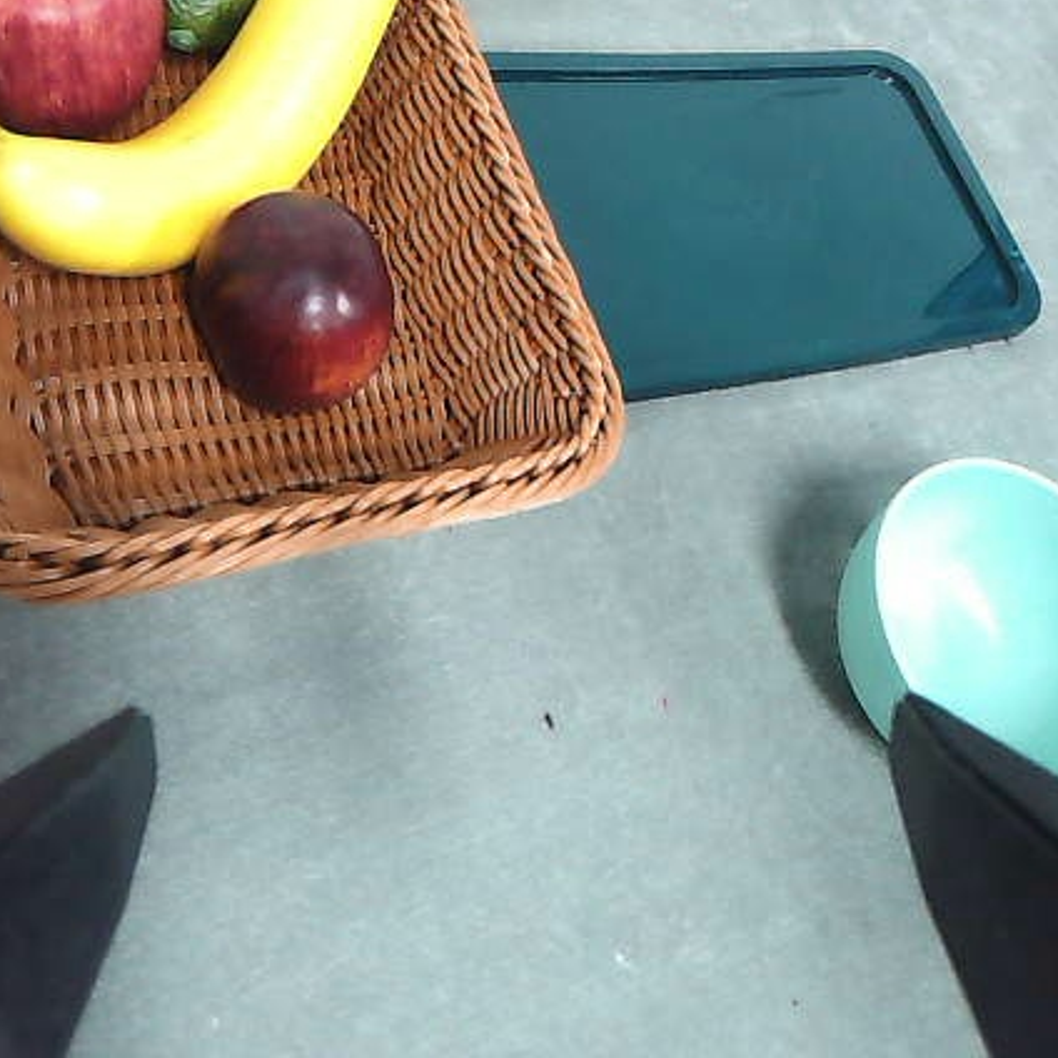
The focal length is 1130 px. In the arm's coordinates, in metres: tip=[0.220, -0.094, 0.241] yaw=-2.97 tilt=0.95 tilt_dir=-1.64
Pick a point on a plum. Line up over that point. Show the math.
Plum: pixel (290, 303)
Where the gripper would land: (274, 988)
Offset right in the image ≈ -0.025 m
Offset up in the image ≈ 0.166 m
Image right, in the arm's axes = (cos(yaw), sin(yaw)) = (cos(-2.97), sin(-2.97)) = (-0.985, -0.171)
Image up, in the arm's axes = (-sin(yaw), cos(yaw)) = (0.171, -0.985)
Move = offset right · image right + offset up · image up = -0.025 · (-0.985, -0.171) + 0.166 · (0.171, -0.985) = (0.053, -0.159) m
New position = tip + move = (0.220, -0.094) + (0.053, -0.159) = (0.273, -0.253) m
Length of the move = √(0.053² + (-0.159)²) = 0.168 m
Lined up already (within 0.02 m)? 0.168 ≥ 0.02, so no
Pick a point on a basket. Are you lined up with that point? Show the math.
Basket: pixel (535, 395)
Where the gripper would land: (274, 988)
Offset right in the image ≈ 0.056 m
Offset up in the image ≈ 0.169 m
Image right, in the arm's axes = (cos(yaw), sin(yaw)) = (cos(-2.97), sin(-2.97)) = (-0.985, -0.171)
Image up, in the arm's axes = (-sin(yaw), cos(yaw)) = (0.171, -0.985)
Move = offset right · image right + offset up · image up = 0.056 · (-0.985, -0.171) + 0.169 · (0.171, -0.985) = (-0.026, -0.176) m
New position = tip + move = (0.220, -0.094) + (-0.026, -0.176) = (0.194, -0.270) m
Length of the move = √((-0.026)² + (-0.176)²) = 0.178 m
Lined up (within 0.02 m)? 0.178 ≥ 0.02, so no
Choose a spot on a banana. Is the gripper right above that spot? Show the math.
Banana: pixel (213, 111)
Where the gripper would land: (274, 988)
Offset right in the image ≈ -0.056 m
Offset up in the image ≈ 0.238 m
Image right, in the arm's axes = (cos(yaw), sin(yaw)) = (cos(-2.97), sin(-2.97)) = (-0.985, -0.171)
Image up, in the arm's axes = (-sin(yaw), cos(yaw)) = (0.171, -0.985)
Move = offset right · image right + offset up · image up = -0.056 · (-0.985, -0.171) + 0.238 · (0.171, -0.985) = (0.096, -0.225) m
New position = tip + move = (0.220, -0.094) + (0.096, -0.225) = (0.316, -0.319) m
Length of the move = √(0.096² + (-0.225)²) = 0.245 m
Lined up (within 0.02 m)? 0.245 ≥ 0.02, so no
